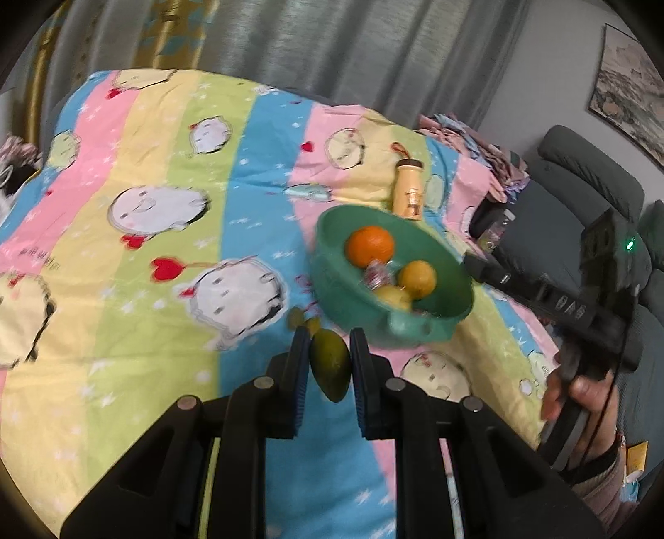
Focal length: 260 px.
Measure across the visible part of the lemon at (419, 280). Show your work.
True size ≈ 5.1 cm
Endpoints: (405, 265), (431, 292)
Size in pixels = sqrt((431 - 405)^2 + (292 - 265)^2) = 37 px
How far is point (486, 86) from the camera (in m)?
0.94
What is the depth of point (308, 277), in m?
0.31
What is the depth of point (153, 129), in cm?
32.5
